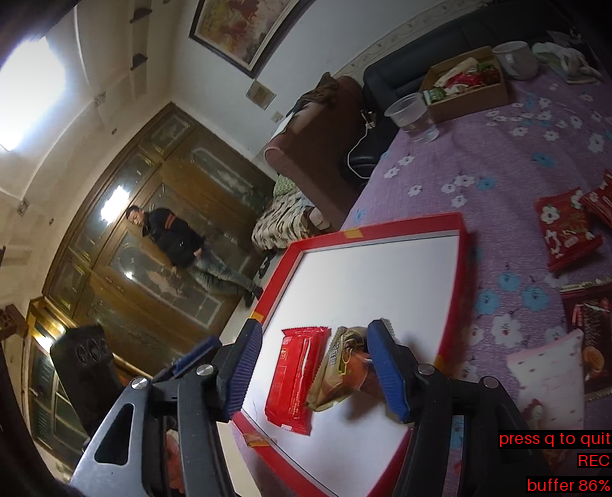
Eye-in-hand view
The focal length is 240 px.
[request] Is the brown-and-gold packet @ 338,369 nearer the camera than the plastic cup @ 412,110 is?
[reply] Yes
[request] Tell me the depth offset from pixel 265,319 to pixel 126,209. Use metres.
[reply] About 1.87 m
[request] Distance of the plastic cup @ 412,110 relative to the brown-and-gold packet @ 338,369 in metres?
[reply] About 0.37 m
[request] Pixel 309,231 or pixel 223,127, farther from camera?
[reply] Pixel 223,127
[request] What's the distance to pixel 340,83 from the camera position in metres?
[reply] About 1.27 m
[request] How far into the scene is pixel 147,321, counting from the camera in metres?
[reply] About 2.35 m
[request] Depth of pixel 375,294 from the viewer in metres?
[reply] About 0.23 m
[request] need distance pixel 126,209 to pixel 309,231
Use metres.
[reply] About 2.38 m
